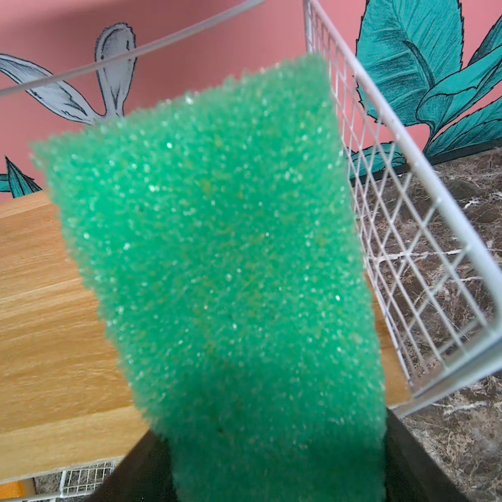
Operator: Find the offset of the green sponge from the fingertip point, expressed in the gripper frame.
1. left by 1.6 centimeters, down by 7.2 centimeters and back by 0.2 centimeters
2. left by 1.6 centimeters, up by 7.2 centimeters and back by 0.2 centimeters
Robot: 2. left by 1.6 centimeters, up by 7.2 centimeters and back by 0.2 centimeters
